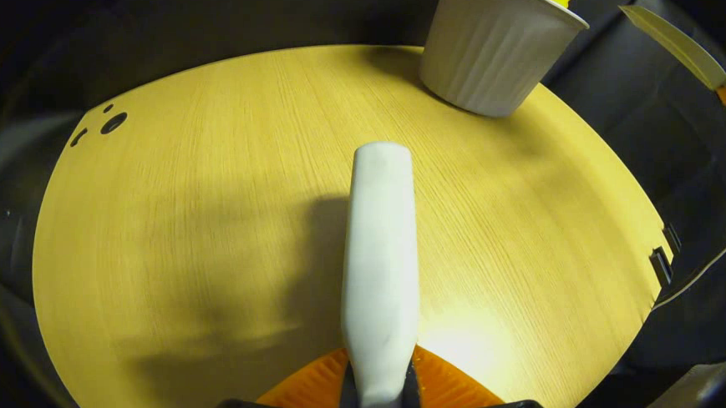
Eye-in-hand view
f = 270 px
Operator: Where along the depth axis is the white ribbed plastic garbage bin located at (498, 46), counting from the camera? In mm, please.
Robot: About 217 mm from the camera.
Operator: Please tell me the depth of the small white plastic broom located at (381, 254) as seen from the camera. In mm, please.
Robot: Roughly 109 mm.
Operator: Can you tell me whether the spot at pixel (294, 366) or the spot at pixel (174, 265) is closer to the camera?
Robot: The spot at pixel (294, 366).
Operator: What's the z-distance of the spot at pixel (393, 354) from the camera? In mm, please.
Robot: About 89 mm from the camera.
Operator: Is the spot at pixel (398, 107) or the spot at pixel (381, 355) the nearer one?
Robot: The spot at pixel (381, 355) is in front.
